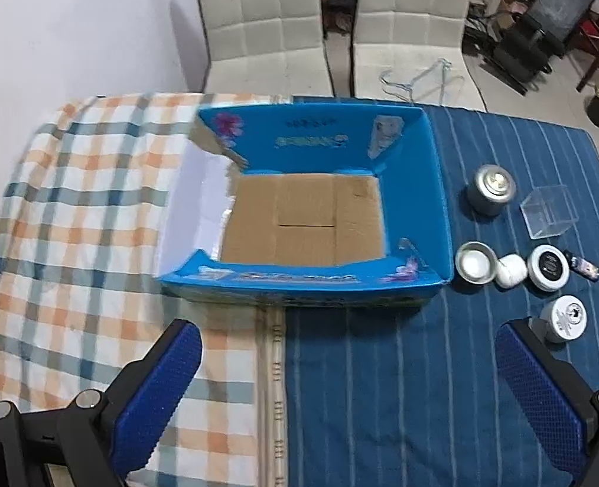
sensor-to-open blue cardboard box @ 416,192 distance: 439mm
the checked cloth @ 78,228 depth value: 518mm
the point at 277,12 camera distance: 946mm
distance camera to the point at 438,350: 438mm
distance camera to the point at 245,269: 461mm
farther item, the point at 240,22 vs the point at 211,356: the point at 240,22
